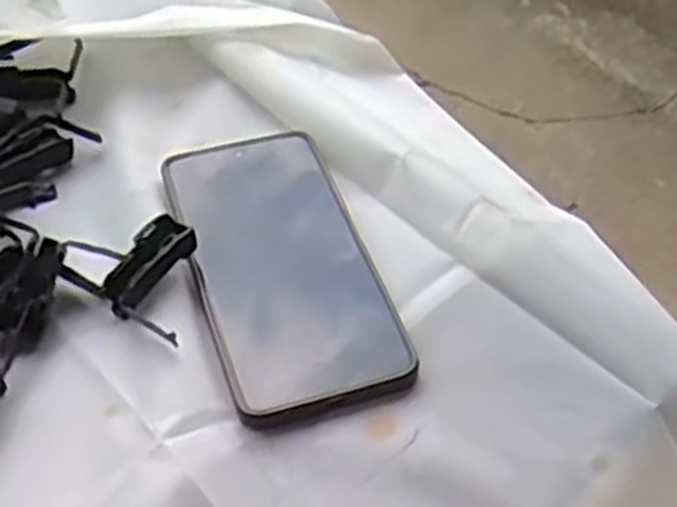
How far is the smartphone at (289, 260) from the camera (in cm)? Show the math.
Opposite edges: (249, 138), (335, 409)
Real span across the line of sight ≈ 13.0 cm
Apparent span = √((335 − 249)² + (409 − 138)²) = 284 px
Focal length ≈ 950 px
Depth = focal length × real span ÷ apparent span = 950 × 13.0 ÷ 284 = 43.5 cm
